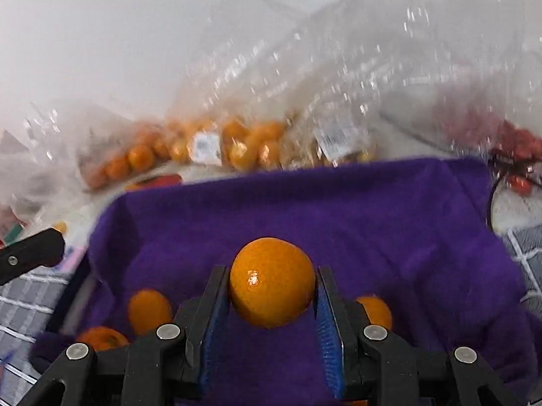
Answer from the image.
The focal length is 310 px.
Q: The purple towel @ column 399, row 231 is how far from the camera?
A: 228 mm
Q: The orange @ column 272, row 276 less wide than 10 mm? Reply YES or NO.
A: NO
